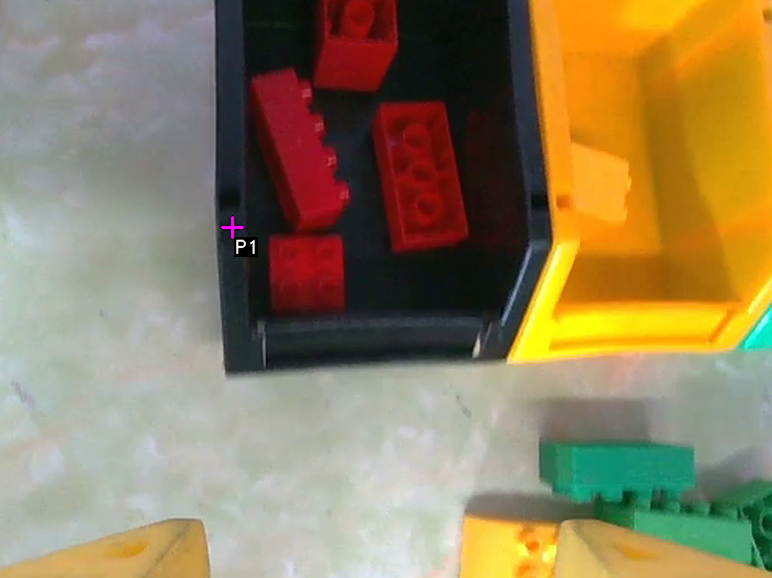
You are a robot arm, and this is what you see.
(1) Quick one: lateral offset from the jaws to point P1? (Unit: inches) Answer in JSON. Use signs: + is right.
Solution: {"right_in": -2.0}
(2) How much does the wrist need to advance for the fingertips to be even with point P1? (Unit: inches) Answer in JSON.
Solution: {"value_in": 4.8}
